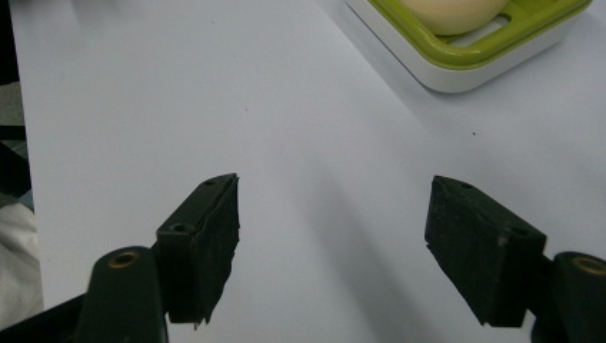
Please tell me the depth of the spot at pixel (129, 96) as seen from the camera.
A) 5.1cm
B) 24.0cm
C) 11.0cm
B) 24.0cm
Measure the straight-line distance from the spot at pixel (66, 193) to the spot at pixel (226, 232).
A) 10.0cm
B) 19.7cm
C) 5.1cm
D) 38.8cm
B) 19.7cm
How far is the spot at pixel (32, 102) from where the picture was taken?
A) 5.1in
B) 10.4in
B) 10.4in
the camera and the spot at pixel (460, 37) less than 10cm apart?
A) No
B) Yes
A) No
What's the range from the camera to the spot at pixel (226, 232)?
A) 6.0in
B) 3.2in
B) 3.2in
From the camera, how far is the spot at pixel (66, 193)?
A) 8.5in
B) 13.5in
A) 8.5in
